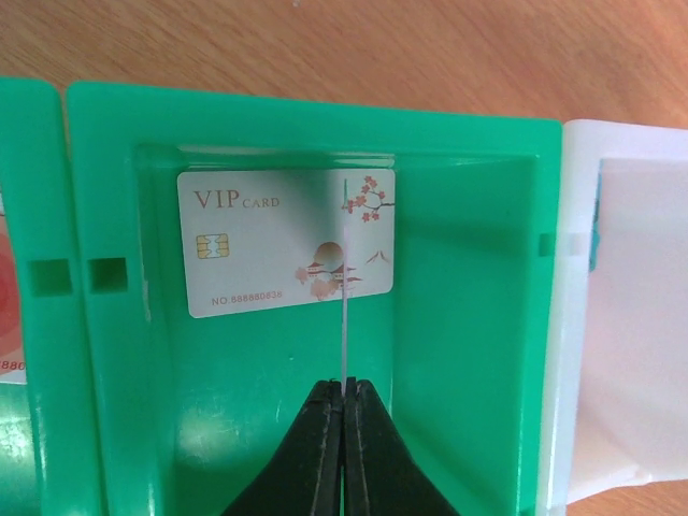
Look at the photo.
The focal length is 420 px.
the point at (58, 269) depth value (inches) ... 3.0
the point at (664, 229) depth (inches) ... 7.8
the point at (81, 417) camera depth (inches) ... 3.2
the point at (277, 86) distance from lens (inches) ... 6.4
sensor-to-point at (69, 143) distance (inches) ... 2.9
